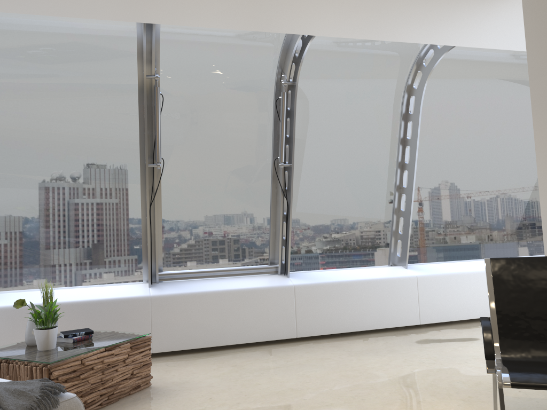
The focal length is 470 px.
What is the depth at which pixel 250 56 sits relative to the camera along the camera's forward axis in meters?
4.98

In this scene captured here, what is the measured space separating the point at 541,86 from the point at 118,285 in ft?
14.1

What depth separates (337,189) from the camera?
5729 mm

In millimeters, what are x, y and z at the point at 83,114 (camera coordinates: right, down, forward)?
(-1930, -917, 4800)

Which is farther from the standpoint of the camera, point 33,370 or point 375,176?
point 375,176

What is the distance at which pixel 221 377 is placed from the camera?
401 centimetres

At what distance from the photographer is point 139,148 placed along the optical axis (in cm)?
501

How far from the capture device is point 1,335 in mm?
4433

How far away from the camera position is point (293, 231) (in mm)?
5685

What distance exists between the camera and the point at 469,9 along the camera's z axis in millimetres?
3797

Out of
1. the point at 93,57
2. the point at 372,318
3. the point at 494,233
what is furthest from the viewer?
the point at 494,233

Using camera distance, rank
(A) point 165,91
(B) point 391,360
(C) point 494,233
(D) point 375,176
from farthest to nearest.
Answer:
(C) point 494,233
(D) point 375,176
(A) point 165,91
(B) point 391,360

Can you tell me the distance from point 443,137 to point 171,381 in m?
4.30

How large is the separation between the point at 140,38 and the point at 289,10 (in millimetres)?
1648

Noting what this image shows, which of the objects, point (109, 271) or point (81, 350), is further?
point (109, 271)

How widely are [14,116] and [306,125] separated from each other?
3.03 m

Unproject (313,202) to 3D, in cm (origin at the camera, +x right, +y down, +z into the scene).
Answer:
(48, -3, 568)

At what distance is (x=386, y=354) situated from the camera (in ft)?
14.8

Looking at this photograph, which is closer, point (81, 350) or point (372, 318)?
point (81, 350)

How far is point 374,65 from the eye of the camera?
5383 millimetres

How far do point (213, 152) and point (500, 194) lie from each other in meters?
3.92

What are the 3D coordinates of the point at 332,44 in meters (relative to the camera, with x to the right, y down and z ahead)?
(0.63, -1.71, 5.03)

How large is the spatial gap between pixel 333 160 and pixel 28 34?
3395 millimetres
